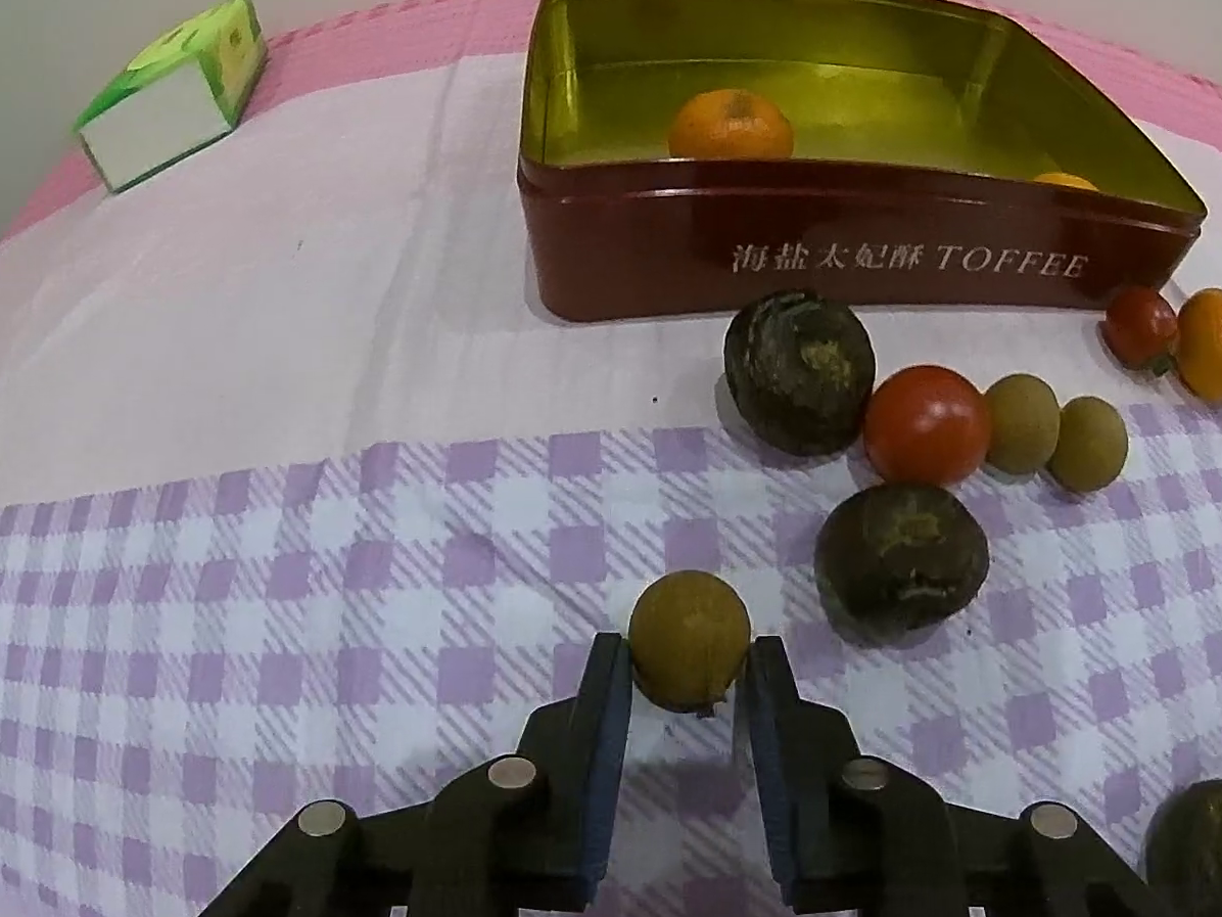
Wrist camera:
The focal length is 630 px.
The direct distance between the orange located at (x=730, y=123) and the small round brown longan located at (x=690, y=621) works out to 15.0 cm.
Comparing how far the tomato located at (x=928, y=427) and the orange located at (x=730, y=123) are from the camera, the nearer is the tomato.
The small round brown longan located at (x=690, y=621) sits 11.4 cm from the camera.
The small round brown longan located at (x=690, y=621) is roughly 2.3 cm across.
